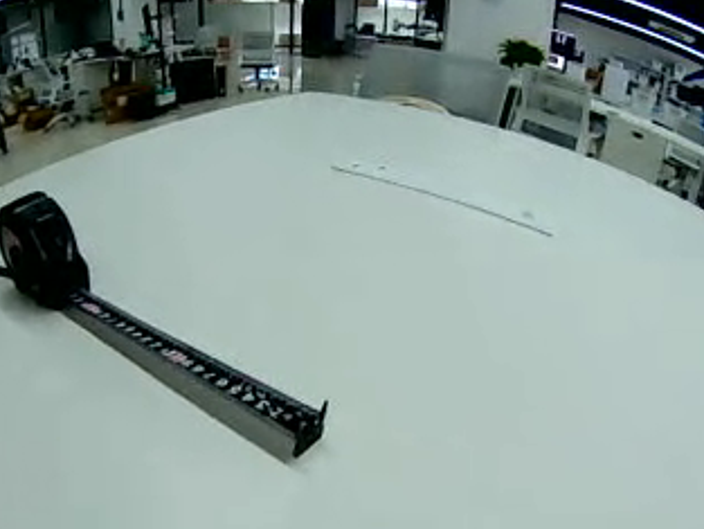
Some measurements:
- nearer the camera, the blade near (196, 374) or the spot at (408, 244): The blade near (196, 374).
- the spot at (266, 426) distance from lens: 23.4cm.
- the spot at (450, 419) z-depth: 26.2cm.
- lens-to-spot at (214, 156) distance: 67.4cm.
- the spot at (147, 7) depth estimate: 488.2cm.
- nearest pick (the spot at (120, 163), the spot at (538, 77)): The spot at (120, 163).
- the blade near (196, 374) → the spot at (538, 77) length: 302.6cm.
